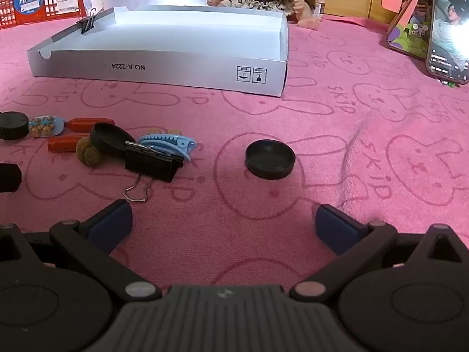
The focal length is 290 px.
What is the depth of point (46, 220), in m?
0.146
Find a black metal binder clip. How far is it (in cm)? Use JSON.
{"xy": [144, 160], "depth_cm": 17.6}
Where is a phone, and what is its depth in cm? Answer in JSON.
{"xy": [453, 15], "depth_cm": 31.6}
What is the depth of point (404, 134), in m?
0.231
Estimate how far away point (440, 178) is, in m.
0.184
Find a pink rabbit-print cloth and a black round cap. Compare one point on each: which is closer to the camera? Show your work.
Pink rabbit-print cloth: pixel (386, 143), depth ~ 21.9 cm
Black round cap: pixel (269, 159), depth ~ 19.3 cm
Depths: 19.3 < 21.9
Closer: black round cap
